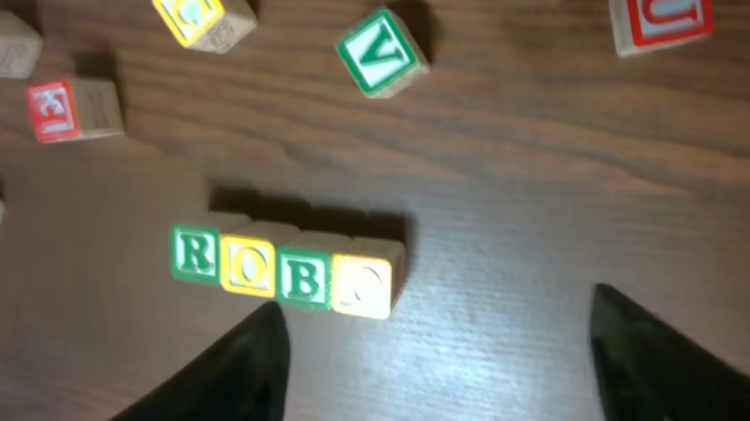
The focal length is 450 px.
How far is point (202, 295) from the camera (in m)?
0.274
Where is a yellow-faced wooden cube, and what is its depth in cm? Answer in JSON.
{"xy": [200, 3], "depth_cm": 21.5}
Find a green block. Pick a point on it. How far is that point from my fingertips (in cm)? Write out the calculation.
Where the fingertips would meet: at (425, 334), depth ≈ 9.5 cm
Green block: at (306, 263), depth ≈ 22.3 cm
Forward = object depth − fingertip depth = 22.3 − 9.5 = 12.8 cm
Right of the fingertips ≈ -5.9 cm
Down from the fingertips ≈ 1.2 cm
Distance = √(forward² + right² + down²) = √(12.8² + (-5.9)² + 1.2²) = 14.1 cm
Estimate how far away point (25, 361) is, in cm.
30.8
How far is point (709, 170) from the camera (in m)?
0.211
